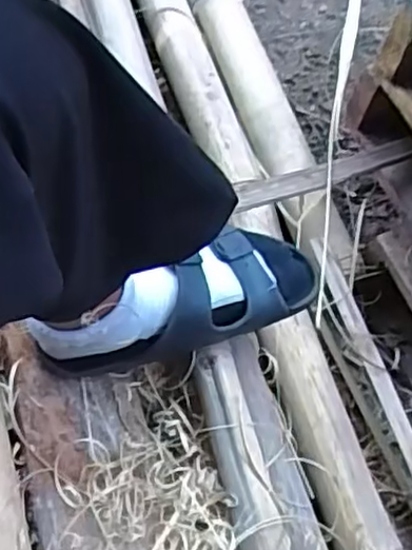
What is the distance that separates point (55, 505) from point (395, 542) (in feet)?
1.24

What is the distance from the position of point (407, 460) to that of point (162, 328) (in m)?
0.38

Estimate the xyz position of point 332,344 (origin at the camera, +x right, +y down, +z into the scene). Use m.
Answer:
(0.159, 0.088, 0.883)

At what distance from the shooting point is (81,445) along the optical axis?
582 mm

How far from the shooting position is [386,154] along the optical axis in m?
0.81

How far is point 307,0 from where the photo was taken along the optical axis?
1076mm

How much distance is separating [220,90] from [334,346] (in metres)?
0.37

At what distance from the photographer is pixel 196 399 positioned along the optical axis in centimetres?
64.1

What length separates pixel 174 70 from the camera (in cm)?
93.4

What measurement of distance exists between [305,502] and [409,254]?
33.8 cm

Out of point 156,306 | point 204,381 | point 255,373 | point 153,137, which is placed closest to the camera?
point 153,137

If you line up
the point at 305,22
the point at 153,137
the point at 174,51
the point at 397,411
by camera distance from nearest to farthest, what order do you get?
the point at 153,137 < the point at 397,411 < the point at 174,51 < the point at 305,22

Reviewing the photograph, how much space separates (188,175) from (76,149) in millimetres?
92

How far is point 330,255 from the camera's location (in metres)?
0.84

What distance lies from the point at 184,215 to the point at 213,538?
0.30 metres

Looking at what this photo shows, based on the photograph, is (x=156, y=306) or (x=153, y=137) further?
(x=156, y=306)

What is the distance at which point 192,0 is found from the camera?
961 millimetres

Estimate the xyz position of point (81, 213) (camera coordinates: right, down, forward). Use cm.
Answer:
(-6.2, -3.1, 33.6)

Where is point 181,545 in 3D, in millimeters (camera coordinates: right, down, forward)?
(-20, 221, 558)

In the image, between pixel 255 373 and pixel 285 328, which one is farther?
pixel 285 328

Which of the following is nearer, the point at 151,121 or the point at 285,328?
the point at 151,121

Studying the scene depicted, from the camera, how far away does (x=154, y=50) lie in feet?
3.28

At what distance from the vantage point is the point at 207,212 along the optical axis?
0.40 metres
